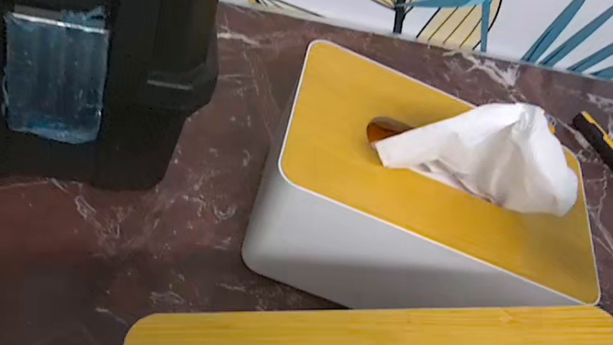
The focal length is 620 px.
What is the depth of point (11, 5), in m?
0.287
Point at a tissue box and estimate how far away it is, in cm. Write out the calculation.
Pixel: (364, 233)
Edge pixels: (276, 151), (595, 272)
Size in the image = sqrt((595 - 276)**2 + (272 - 151)**2) = 341 px
True size ~ 21.0 cm
Distance from the camera = focal length * true size / size in the image = 620 * 21.0 / 341 = 38.2 cm
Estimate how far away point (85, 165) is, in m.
0.389
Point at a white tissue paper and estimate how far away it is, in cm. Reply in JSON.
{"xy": [493, 149], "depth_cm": 35.8}
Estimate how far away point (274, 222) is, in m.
0.369
